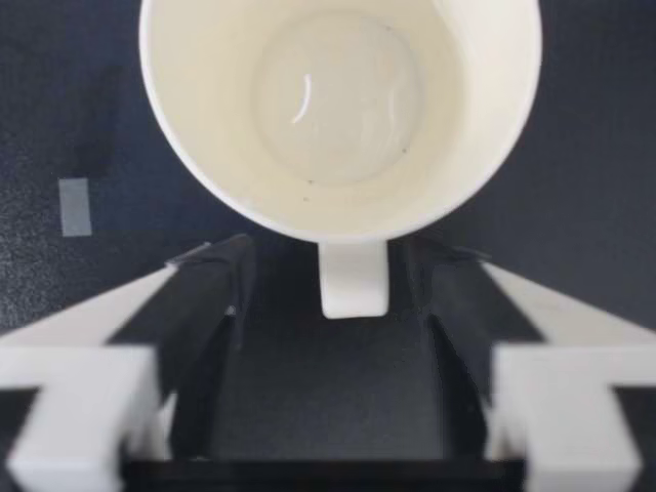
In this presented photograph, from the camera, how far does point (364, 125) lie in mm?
202

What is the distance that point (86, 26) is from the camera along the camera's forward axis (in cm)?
21.4

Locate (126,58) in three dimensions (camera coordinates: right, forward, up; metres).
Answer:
(-0.065, 0.215, 0.065)

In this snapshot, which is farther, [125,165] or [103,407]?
[125,165]

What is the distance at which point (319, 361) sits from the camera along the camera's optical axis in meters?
0.227

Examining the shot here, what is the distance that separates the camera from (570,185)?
8.63 inches

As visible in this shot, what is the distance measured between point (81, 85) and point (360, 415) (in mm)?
147

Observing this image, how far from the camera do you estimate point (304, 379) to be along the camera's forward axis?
0.227m

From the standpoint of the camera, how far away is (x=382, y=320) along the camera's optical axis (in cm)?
22.5

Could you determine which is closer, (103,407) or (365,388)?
(103,407)

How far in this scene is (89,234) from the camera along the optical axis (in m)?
0.222

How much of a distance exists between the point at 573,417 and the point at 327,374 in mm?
171

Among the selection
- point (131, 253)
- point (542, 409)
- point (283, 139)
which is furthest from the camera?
point (131, 253)

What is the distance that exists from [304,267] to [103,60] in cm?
9.6

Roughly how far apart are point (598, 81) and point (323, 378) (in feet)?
0.446

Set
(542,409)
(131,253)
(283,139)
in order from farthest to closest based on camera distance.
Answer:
(131,253) > (283,139) > (542,409)

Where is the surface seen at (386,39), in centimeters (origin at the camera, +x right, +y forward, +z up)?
(1.9, 19.8, 6.6)

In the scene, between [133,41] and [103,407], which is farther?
[133,41]

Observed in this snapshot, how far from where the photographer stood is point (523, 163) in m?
0.219

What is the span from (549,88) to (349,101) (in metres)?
0.069

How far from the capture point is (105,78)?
0.708 ft

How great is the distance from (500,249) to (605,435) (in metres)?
0.168

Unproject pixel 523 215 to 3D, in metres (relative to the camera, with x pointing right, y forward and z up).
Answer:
(0.067, 0.220, 0.013)
